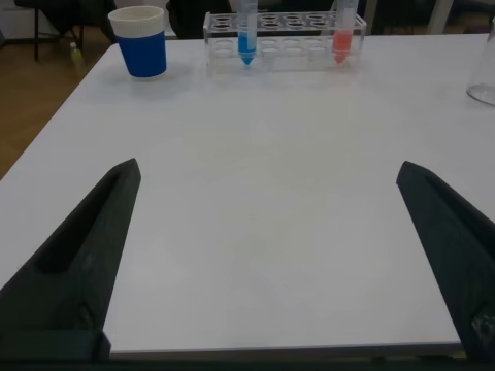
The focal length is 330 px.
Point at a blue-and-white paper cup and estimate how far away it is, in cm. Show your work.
Pixel: (137, 21)
Opposite edges: (118, 43), (164, 40)
Size in the image = sqrt((164 - 118)^2 + (43 - 40)^2) = 46 px
Real size: about 6.5 cm
Depth = focal length * real size / size in the image = 330 * 6.5 / 46 = 46.6 cm
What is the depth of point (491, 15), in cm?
279.3
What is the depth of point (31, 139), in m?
1.693
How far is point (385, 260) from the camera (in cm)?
26.3
